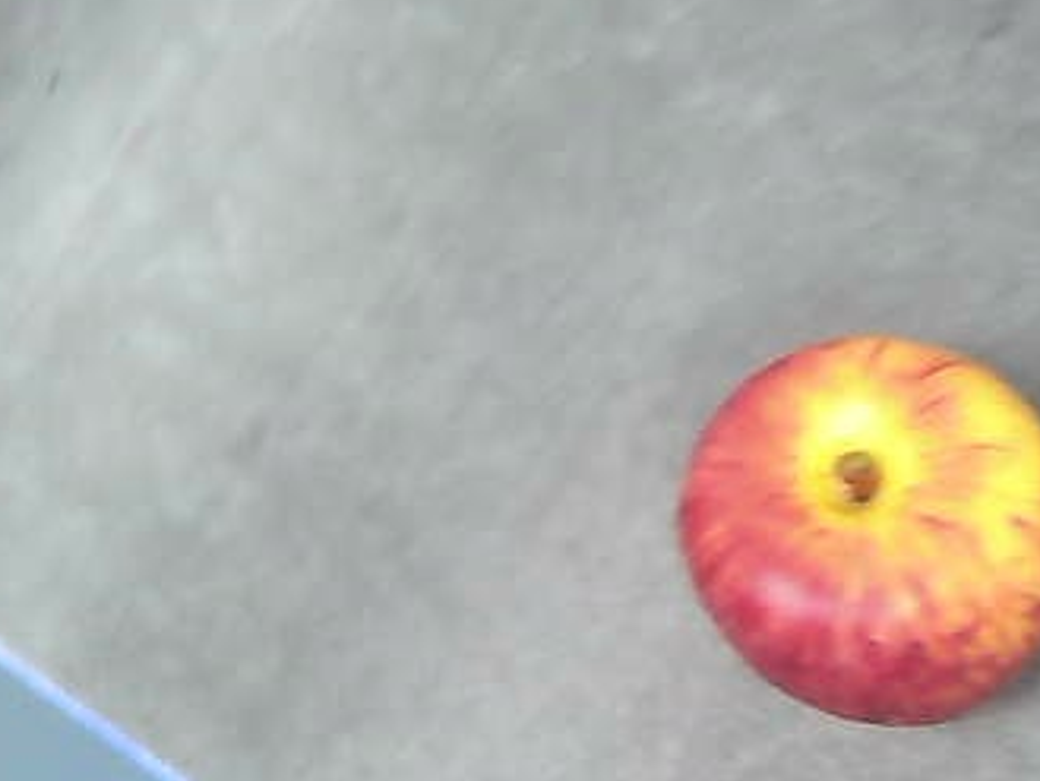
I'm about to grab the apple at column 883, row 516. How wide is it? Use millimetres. 72 mm
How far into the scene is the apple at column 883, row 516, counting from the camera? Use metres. 0.252 m
